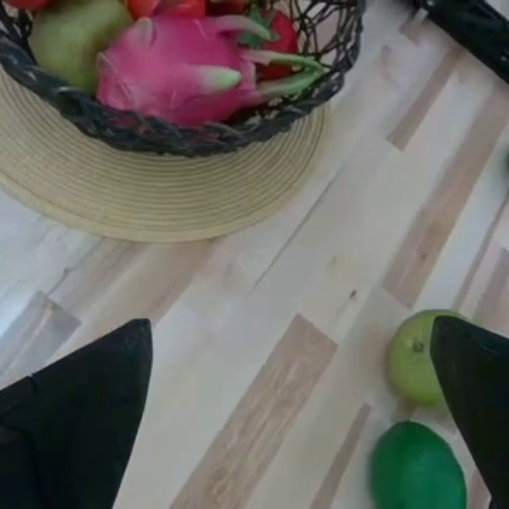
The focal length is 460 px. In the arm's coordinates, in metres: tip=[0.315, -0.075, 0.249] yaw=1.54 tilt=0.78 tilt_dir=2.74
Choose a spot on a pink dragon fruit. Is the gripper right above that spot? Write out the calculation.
Pink dragon fruit: at (176, 64)
Where the gripper would land: (148, 404)
Gap right in the picture ≈ -0.014 m (measured parallel to the ground, though from here the point appears right of the landing spot)
Gap up in the picture ≈ 0.210 m
Picture right, in the arm's axes = (cos(yaw), sin(yaw)) = (cos(1.54), sin(1.54)) = (0.031, 1.000)
Picture up, in the arm's axes = (-sin(yaw), cos(yaw)) = (-1.000, 0.031)
Move = gap right × picture right + gap up × picture up = -0.014 × (0.031, 1.000) + 0.210 × (-1.000, 0.031) = (-0.210, -0.007) m
Target = tip + move = (0.315, -0.075) + (-0.210, -0.007) = (0.105, -0.082) m
Length of the move = √((-0.210)² + (-0.007)²) = 0.210 m
Lined up (within 0.02 m)? 0.210 ≥ 0.02, so no
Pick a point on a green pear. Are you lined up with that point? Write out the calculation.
Green pear: at (78, 26)
Where the gripper would land: (148, 404)
Gap right in the picture ≈ -0.082 m
Gap up in the picture ≈ 0.255 m
Picture right, in the arm's axes = (cos(yaw), sin(yaw)) = (cos(1.54), sin(1.54)) = (0.031, 1.000)
Picture up, in the arm's axes = (-sin(yaw), cos(yaw)) = (-1.000, 0.031)
Move = gap right × picture right + gap up × picture up = -0.082 × (0.031, 1.000) + 0.255 × (-1.000, 0.031) = (-0.258, -0.074) m
Target = tip + move = (0.315, -0.075) + (-0.258, -0.074) = (0.057, -0.149) m
Length of the move = √((-0.258)² + (-0.074)²) = 0.268 m
Lined up (within 0.02 m)? 0.268 ≥ 0.02, so no
